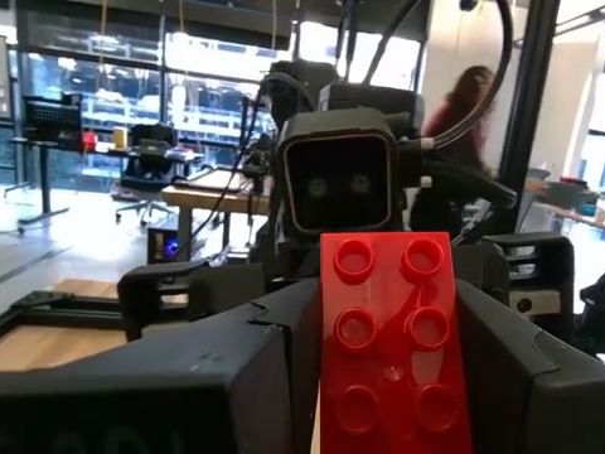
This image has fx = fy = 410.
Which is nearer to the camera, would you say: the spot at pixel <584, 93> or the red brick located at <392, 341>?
the red brick located at <392, 341>
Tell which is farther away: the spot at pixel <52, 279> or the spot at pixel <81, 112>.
the spot at pixel <81, 112>
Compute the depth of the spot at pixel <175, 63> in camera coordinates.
4.22 m
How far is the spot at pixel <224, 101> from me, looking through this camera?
4.28 m
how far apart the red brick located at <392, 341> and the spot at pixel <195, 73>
4.56 m
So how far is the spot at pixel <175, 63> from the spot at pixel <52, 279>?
2.44 m
